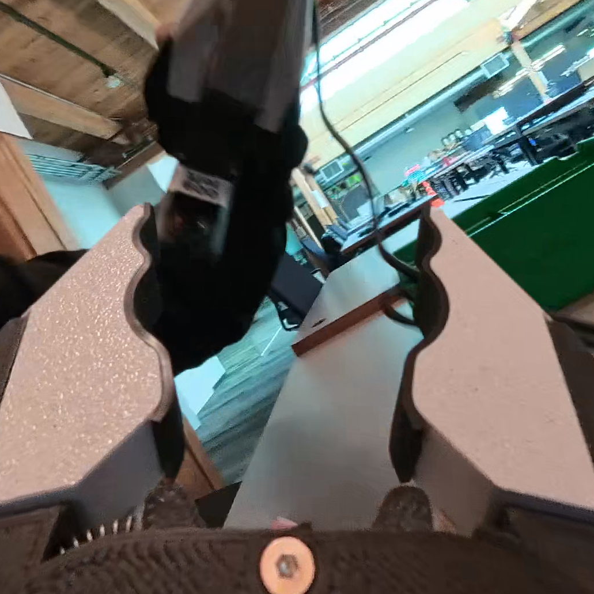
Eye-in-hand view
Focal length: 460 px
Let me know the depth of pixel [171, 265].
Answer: I'd estimate 27.3 centimeters.
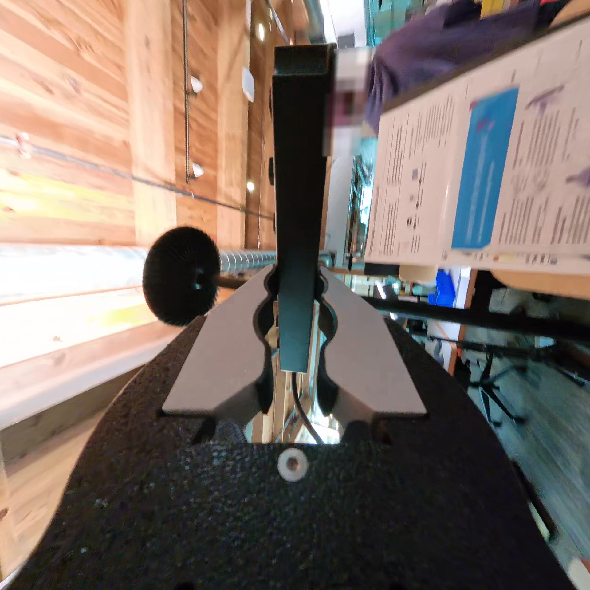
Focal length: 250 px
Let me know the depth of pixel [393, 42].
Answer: I'd estimate 104.9 centimeters.
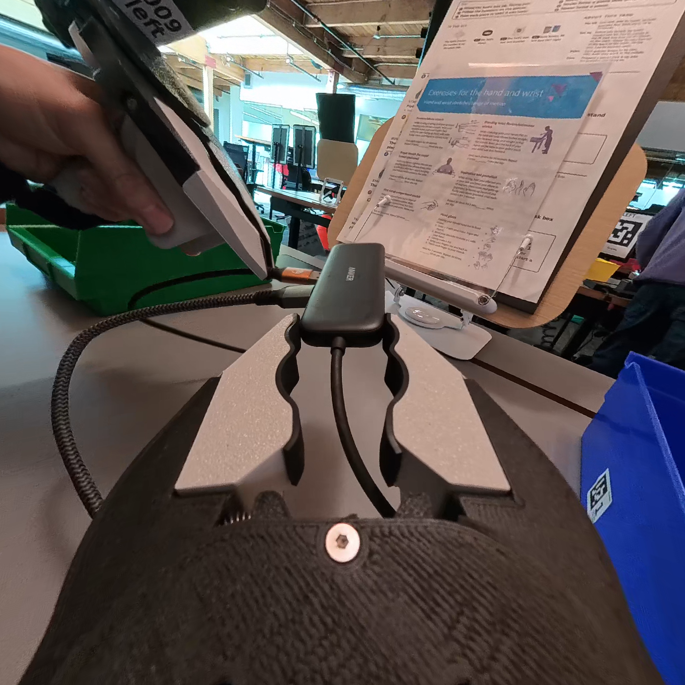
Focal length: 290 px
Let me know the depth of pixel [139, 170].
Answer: I'd estimate 16.3 centimeters.
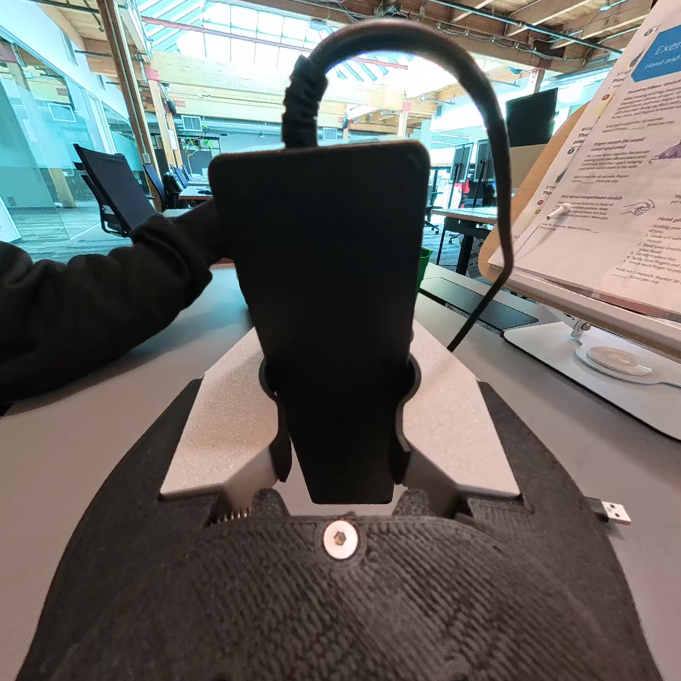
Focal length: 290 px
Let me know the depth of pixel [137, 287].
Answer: I'd estimate 32.0 centimeters.
